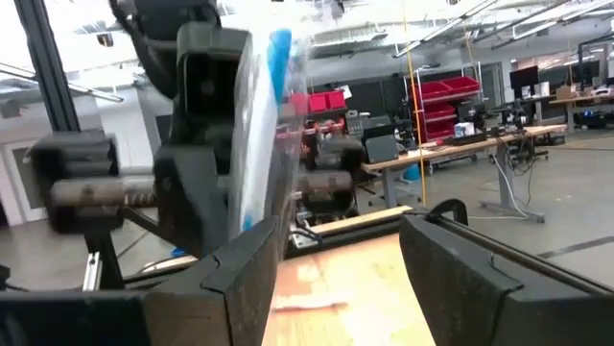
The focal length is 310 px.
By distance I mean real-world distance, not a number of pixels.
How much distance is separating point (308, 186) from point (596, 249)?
2671mm

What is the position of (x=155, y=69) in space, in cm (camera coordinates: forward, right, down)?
(21.7, -10.7, -7.4)

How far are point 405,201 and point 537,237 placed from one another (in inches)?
58.34

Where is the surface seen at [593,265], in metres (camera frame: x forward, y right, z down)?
(1.856, 1.724, 0.552)

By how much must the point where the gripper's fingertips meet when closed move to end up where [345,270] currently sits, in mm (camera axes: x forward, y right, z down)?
(474, 60, 162)

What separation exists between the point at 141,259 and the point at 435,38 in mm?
5294

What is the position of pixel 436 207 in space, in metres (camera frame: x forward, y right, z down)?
(0.731, 0.304, 0.077)

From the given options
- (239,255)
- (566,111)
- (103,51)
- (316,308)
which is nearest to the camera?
(239,255)

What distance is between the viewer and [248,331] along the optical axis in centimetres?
7.2

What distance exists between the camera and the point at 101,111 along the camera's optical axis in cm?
497.8

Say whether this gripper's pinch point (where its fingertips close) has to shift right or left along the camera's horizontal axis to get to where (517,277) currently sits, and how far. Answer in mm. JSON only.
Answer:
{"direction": "right", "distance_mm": 32}

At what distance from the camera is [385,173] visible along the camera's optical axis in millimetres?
2683

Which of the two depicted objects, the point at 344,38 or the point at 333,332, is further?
the point at 344,38

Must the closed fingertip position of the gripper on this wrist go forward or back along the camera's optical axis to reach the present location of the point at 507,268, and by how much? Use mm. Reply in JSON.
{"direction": "back", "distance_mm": 43}

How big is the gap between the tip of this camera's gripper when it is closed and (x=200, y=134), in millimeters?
113

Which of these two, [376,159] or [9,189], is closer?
[376,159]

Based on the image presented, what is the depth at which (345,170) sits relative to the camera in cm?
22.0

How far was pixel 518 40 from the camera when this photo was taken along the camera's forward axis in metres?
5.01

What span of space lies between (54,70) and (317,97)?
1827 mm

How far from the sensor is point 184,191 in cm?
15.4

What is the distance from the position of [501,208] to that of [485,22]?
3.51m

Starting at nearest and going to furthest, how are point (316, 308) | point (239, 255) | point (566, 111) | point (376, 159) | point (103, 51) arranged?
1. point (239, 255)
2. point (316, 308)
3. point (376, 159)
4. point (103, 51)
5. point (566, 111)

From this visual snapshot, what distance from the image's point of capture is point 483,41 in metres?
5.05

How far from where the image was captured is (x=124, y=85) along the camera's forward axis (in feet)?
16.37

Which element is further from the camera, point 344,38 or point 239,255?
point 344,38

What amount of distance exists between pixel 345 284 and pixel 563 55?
634.6cm

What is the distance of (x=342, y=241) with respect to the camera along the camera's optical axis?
0.70 meters
